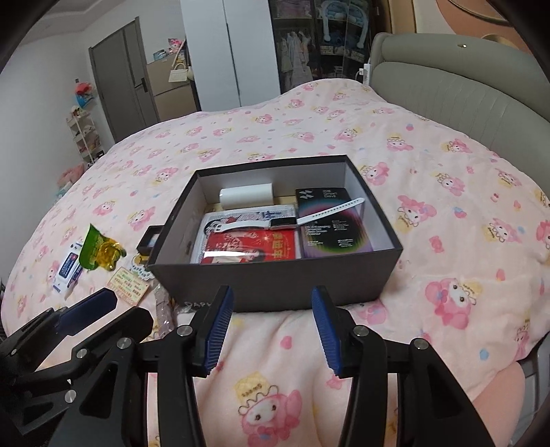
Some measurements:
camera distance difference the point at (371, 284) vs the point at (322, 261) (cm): 3
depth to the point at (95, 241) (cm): 38
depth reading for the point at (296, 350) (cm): 23
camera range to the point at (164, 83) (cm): 150
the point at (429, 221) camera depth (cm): 30
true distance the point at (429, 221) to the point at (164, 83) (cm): 235
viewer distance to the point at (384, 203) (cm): 37
